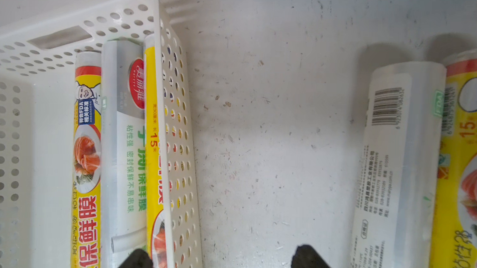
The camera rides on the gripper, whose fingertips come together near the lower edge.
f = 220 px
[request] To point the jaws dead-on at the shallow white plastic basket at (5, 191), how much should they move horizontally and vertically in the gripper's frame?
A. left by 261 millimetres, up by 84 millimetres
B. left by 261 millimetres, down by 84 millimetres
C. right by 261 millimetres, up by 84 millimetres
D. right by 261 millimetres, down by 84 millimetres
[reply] B
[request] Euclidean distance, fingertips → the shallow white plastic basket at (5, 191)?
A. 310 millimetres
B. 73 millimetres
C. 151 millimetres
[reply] A
